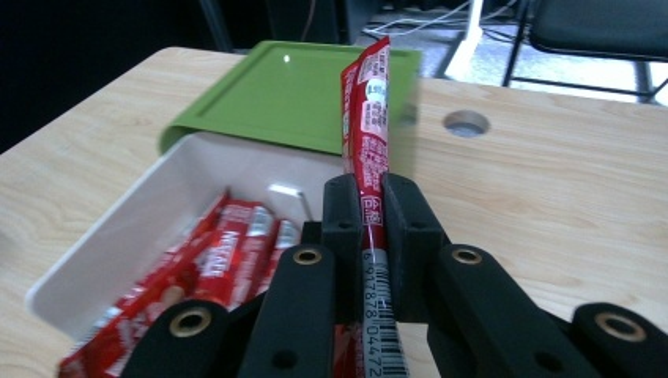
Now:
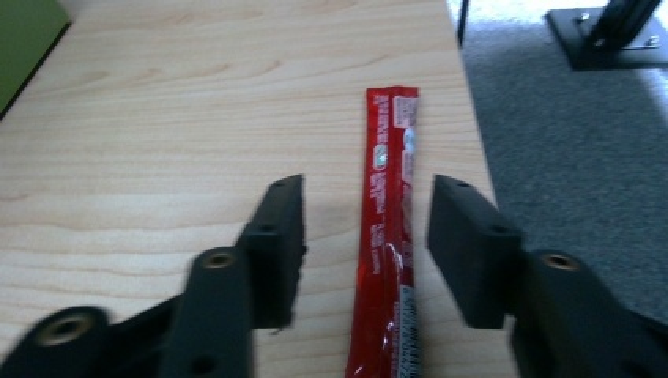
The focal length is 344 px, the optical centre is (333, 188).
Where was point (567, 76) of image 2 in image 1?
out of view
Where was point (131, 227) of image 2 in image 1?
out of view
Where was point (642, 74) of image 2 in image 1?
out of view
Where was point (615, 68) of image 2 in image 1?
out of view
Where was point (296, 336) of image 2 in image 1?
out of view
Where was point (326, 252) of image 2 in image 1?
out of view
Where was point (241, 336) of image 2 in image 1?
on the gripper
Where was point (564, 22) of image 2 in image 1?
out of view
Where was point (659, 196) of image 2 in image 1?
out of view
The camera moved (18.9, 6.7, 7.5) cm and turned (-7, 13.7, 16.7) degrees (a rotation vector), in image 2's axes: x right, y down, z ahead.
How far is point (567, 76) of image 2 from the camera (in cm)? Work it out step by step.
Same point in image 1: out of view, so can't triangulate
Depth by eye ≈ 102.3 cm
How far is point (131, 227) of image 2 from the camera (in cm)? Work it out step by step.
Same point in image 1: out of view, so can't triangulate
Depth by eye ≈ 15.7 cm
